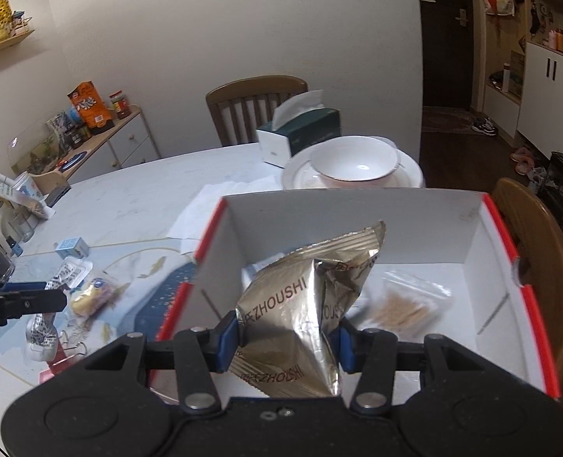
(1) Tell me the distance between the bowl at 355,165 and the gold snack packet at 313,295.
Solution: About 12.2 in
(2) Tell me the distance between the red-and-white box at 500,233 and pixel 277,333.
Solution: About 8.6 in
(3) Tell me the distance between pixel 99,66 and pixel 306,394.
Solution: About 61.2 in
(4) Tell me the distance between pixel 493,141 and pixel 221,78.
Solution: About 88.0 in
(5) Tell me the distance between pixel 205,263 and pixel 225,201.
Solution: About 3.1 in
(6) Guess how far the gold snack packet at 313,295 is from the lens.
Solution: About 4.3 in
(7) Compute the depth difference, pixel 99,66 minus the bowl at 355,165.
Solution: About 25.8 in
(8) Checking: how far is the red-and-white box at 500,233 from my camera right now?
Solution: About 8.0 in
